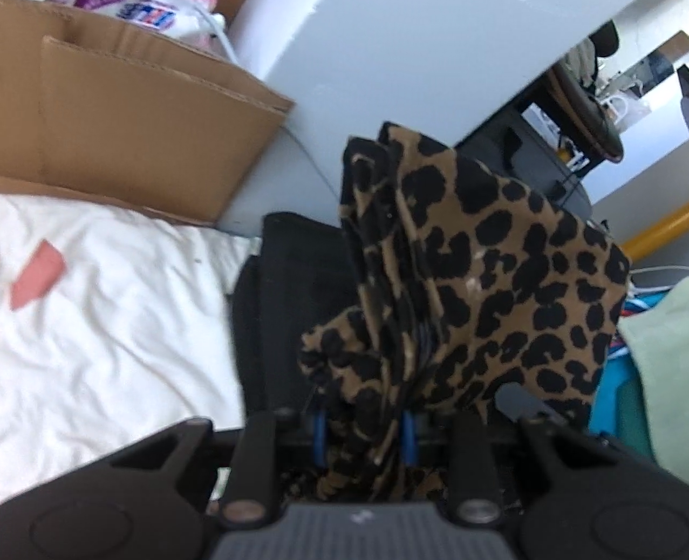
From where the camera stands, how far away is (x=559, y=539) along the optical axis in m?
0.044

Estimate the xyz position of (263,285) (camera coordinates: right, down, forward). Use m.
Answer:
(-0.089, 0.006, 0.427)

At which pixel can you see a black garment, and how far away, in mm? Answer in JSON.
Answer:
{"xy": [284, 297], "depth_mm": 427}

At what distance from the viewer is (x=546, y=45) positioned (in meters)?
0.352

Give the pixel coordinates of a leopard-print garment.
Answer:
(479, 265)

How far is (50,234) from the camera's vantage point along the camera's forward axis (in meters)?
0.340

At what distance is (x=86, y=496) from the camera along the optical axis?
0.174 feet

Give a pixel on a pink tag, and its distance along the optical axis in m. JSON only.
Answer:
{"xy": [36, 275], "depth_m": 0.311}

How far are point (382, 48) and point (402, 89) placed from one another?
6.0 cm

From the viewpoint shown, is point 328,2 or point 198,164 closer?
point 328,2

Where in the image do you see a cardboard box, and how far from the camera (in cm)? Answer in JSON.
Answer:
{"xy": [95, 119], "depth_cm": 32.3}

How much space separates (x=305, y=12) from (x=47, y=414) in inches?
16.86

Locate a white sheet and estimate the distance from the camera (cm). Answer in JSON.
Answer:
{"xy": [74, 329], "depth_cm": 31.7}

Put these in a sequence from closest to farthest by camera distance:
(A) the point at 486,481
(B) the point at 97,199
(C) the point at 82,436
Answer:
(A) the point at 486,481 → (C) the point at 82,436 → (B) the point at 97,199

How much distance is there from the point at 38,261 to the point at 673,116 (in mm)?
1886

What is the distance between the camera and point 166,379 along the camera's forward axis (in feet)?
1.151

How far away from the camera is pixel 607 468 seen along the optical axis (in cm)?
5.9

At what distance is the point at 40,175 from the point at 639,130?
1838 millimetres

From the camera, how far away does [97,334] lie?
1.078 ft

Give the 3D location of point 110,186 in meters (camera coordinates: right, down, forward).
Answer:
(-0.285, -0.116, 0.414)

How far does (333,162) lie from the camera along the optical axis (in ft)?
1.561

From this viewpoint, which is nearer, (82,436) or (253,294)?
(82,436)
